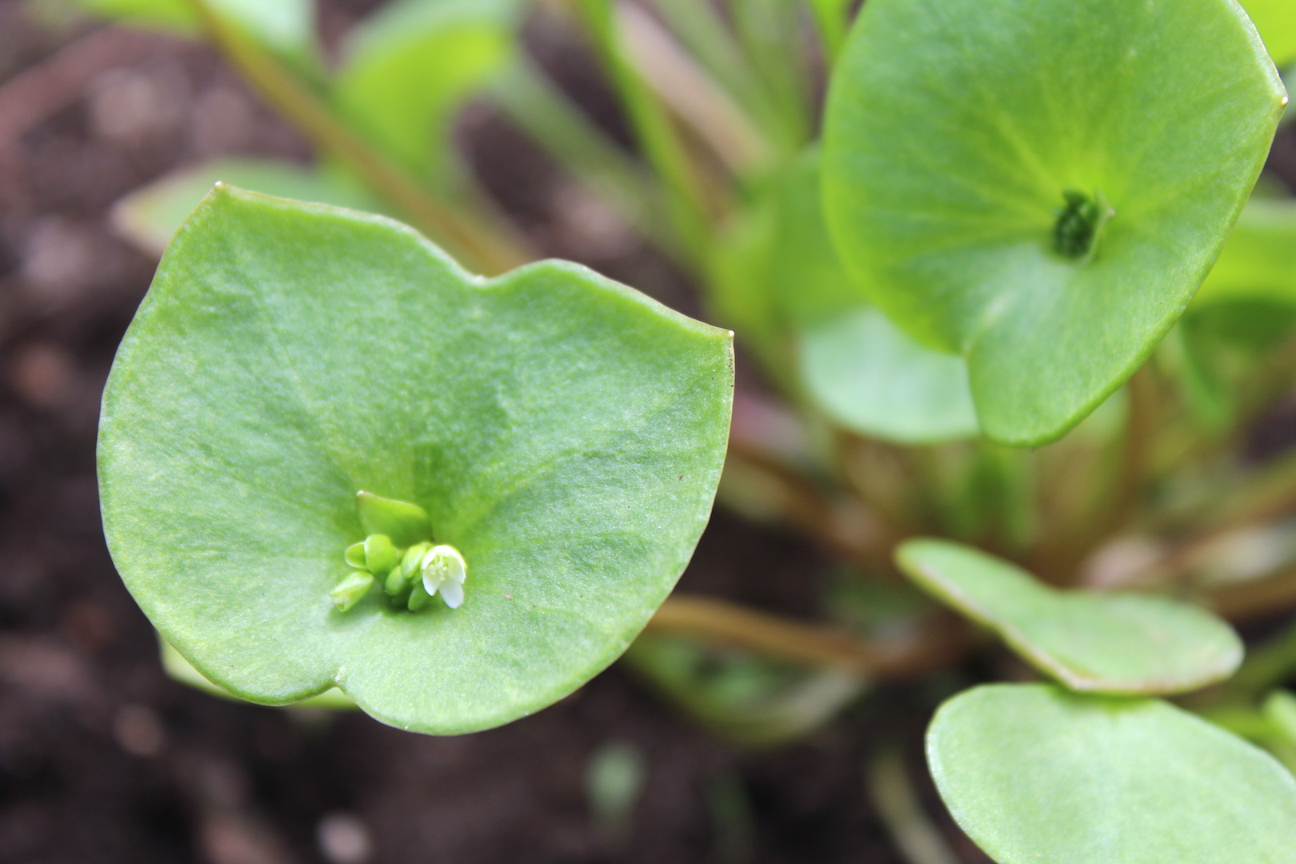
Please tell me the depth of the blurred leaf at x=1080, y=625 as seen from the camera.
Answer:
10.9 centimetres
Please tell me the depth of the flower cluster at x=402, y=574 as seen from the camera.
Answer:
9.3 centimetres
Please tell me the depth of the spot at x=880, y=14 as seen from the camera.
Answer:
9.8 centimetres
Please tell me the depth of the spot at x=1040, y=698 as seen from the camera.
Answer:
10.3 centimetres
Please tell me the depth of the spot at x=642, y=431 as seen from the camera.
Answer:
8.9 centimetres
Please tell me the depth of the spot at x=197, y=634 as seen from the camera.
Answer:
8.9 centimetres
